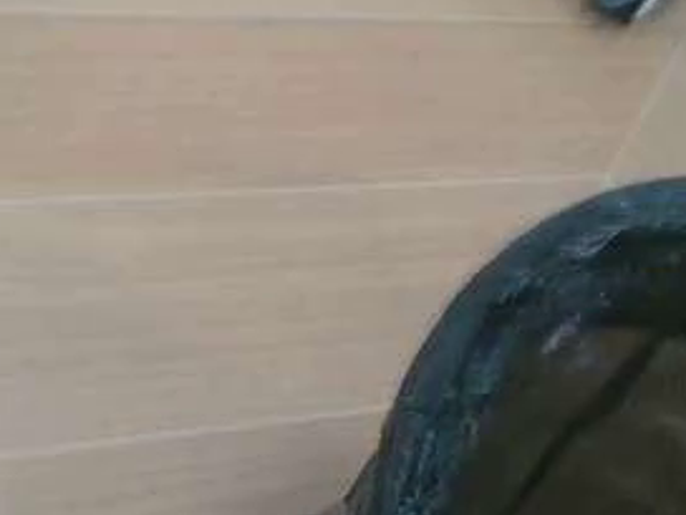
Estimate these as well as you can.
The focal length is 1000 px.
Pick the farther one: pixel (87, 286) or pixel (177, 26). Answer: pixel (177, 26)
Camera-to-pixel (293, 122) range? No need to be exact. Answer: roughly 58 cm
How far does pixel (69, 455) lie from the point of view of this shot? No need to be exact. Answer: roughly 43 cm
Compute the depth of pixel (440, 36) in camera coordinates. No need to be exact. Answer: roughly 66 cm
